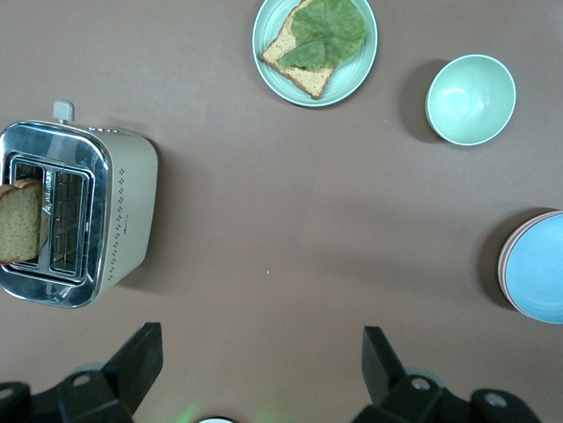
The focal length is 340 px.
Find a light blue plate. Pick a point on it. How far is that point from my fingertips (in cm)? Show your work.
Where the fingertips would meet: at (262, 344), depth ≈ 16.4 cm
Light blue plate: at (534, 264), depth ≈ 59.4 cm
Forward = object depth - fingertip depth = 59.4 - 16.4 = 43.0 cm
Right of the fingertips ≈ 45.0 cm
Down from the fingertips ≈ 2.5 cm
Straight-line distance = sqrt(forward^2 + right^2 + down^2) = sqrt(43.0^2 + 45.0^2 + 2.5^2) = 62.3 cm
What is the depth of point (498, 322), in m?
0.64
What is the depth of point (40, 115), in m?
0.59
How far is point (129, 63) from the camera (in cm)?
57.4
